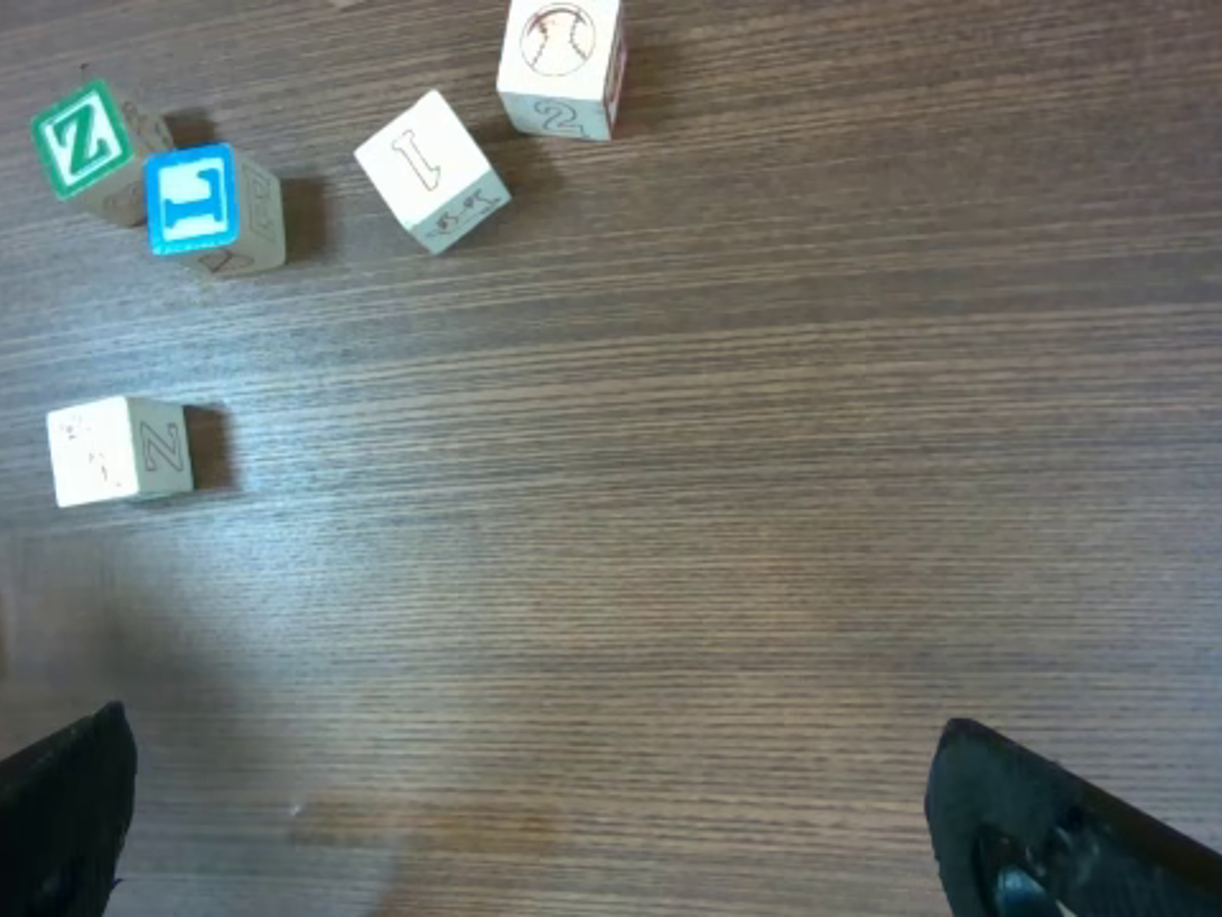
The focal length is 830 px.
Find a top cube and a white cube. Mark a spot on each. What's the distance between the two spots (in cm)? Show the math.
Top cube: at (566, 52), depth: about 22.5 cm
White cube: at (428, 169), depth: about 23.2 cm
Gap across the image: about 4.9 cm
Depth gap = 23.2 - 22.5 = 0.7 cm
Straight-line distance = sqrt(gap across the image^2 + depth gap^2) = sqrt(4.9^2 + 0.7^2) = 4.9 cm
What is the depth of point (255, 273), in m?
0.274
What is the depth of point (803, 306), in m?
0.241
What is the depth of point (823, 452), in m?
0.239
